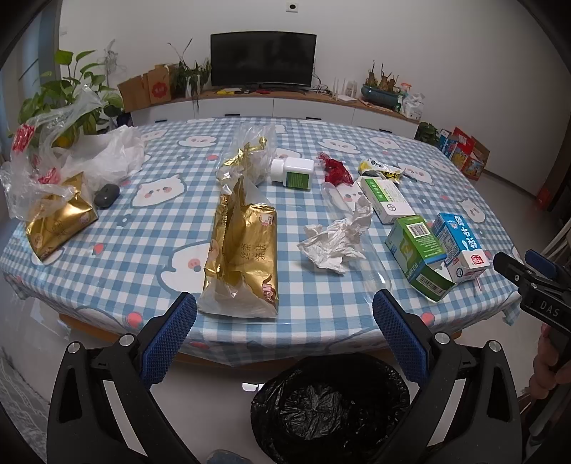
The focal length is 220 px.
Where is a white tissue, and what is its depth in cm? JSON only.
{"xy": [332, 245], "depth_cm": 25.0}
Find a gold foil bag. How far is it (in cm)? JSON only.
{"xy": [238, 256], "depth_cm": 24.1}
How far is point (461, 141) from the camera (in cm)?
146.1
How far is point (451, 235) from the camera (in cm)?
25.7
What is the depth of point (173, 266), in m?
0.24
